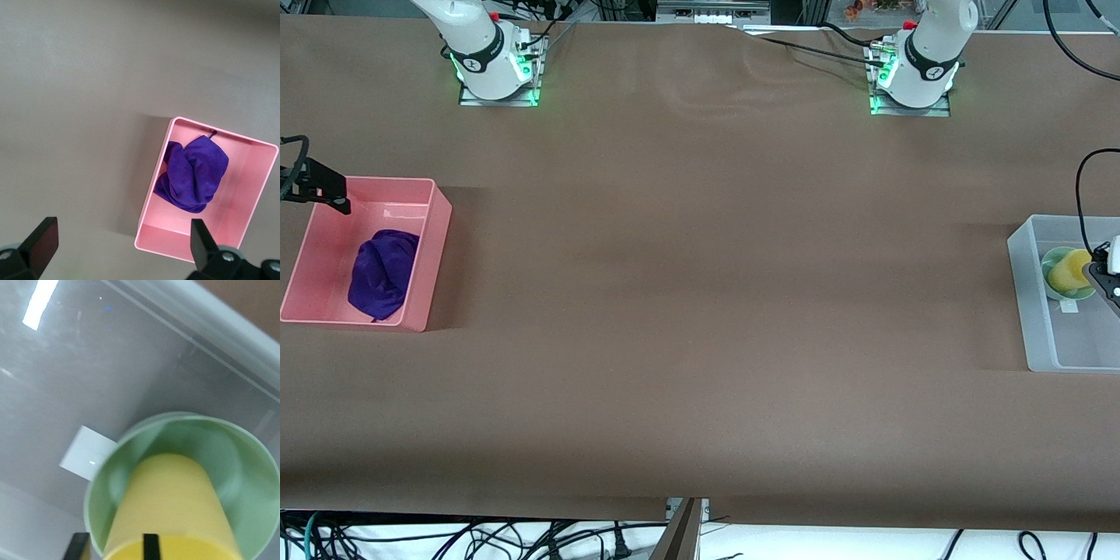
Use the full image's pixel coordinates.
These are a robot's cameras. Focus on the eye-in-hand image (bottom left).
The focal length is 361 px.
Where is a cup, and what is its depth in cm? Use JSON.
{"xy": [173, 516], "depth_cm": 17.3}
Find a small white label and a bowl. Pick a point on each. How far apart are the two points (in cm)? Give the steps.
Small white label: pixel (84, 454), depth ≈ 23.9 cm
Bowl: pixel (251, 479), depth ≈ 24.5 cm
Gap in the image plane ≈ 11.5 cm
Depth gap = 24.5 - 23.9 = 0.6 cm
Total distance = sqrt(gap in the image plane^2 + depth gap^2) = sqrt(11.5^2 + 0.6^2) = 11.5 cm
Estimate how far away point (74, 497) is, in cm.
25.0
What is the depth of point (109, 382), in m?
0.226
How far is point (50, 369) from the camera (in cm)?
21.8
